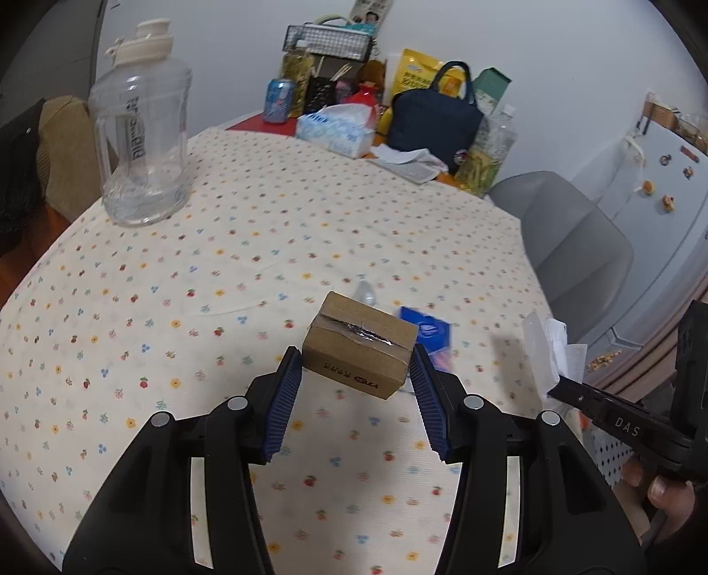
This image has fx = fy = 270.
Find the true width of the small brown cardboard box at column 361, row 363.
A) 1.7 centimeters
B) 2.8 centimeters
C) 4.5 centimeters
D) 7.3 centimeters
C) 4.5 centimeters
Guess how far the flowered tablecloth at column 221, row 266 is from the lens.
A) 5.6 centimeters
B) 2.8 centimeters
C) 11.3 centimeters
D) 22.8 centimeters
D) 22.8 centimeters
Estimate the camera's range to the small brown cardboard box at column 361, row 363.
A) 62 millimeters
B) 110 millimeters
B) 110 millimeters
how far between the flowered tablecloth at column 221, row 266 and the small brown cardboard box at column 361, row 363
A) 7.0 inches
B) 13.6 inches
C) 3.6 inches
A) 7.0 inches
